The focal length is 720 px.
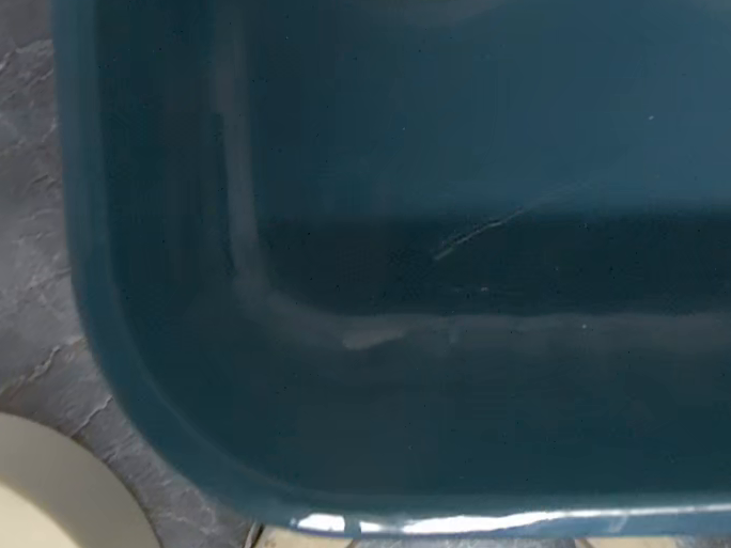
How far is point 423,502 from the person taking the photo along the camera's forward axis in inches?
5.30

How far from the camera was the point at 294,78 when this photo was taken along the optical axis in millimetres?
192

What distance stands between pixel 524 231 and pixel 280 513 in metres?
0.103

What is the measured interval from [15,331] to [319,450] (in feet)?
0.340

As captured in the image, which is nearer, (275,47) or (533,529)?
(533,529)

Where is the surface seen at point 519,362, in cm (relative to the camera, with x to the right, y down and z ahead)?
(4.0, 2.1, 19.1)

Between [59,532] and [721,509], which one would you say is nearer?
[721,509]

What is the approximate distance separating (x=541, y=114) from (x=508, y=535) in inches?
4.23

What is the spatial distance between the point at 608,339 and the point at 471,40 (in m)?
0.085

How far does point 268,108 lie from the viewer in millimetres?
192

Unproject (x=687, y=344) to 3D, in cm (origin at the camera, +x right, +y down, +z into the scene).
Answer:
(8.7, 1.7, 19.8)

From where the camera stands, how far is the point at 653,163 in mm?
199

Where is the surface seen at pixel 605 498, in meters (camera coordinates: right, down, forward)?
(0.044, 0.038, 0.136)

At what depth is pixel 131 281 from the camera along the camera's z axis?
0.439ft

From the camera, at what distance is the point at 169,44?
0.525 feet

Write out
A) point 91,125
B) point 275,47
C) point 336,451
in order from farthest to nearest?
point 275,47 > point 336,451 > point 91,125

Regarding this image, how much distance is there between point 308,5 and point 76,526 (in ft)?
0.445

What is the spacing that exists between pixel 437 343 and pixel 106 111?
0.106 meters

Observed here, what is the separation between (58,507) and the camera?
17.3 centimetres

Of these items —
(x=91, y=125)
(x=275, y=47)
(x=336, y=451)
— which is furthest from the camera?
(x=275, y=47)

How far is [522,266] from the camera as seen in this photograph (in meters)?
0.201

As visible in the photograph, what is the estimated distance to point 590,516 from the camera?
135mm

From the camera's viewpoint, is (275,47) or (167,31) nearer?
(167,31)
